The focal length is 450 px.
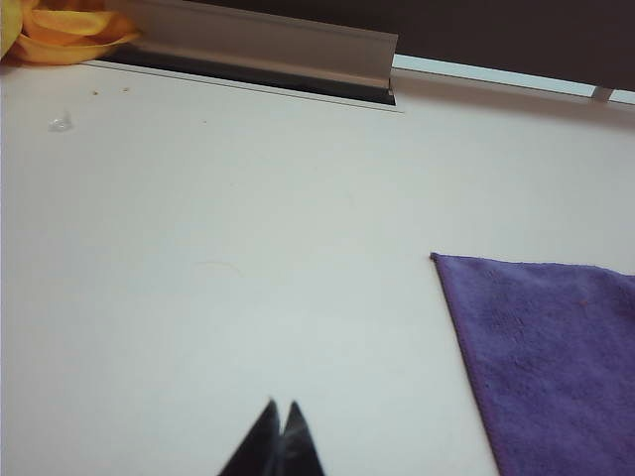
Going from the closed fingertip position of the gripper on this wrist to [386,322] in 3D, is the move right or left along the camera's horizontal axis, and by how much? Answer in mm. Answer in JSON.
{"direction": "right", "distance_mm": 45}

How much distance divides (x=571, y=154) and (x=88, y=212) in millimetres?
474

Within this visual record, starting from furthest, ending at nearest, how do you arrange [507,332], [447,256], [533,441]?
1. [447,256]
2. [507,332]
3. [533,441]

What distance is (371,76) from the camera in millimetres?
593

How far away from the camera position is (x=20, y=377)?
8.15 inches

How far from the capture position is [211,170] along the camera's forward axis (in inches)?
14.42

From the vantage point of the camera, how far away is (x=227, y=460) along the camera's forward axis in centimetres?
19.2

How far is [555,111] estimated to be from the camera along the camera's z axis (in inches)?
23.21

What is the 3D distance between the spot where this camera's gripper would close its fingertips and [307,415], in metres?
0.13

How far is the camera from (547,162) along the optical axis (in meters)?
0.47

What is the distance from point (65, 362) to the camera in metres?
0.22

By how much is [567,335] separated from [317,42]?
453 mm

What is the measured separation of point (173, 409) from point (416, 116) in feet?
1.36

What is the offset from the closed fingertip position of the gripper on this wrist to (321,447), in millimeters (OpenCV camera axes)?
(7, 55, 108)

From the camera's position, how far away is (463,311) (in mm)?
280

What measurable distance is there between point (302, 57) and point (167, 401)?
48.4 centimetres

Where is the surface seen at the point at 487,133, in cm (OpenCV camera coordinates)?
(18.1, -11.9, 50.6)

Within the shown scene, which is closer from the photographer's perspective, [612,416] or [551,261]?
[612,416]

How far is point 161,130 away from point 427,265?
0.863ft

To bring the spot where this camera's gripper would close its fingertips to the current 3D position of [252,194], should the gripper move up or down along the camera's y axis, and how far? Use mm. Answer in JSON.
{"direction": "up", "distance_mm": 72}

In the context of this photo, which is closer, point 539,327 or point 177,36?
point 539,327

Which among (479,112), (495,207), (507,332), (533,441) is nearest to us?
(533,441)

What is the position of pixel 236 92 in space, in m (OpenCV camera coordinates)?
(-0.098, -0.161, 0.495)

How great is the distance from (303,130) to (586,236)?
0.886ft

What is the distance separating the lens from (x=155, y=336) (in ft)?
0.77

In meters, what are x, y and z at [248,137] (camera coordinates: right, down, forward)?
(-0.072, -0.095, 0.420)

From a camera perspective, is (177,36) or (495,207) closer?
(495,207)
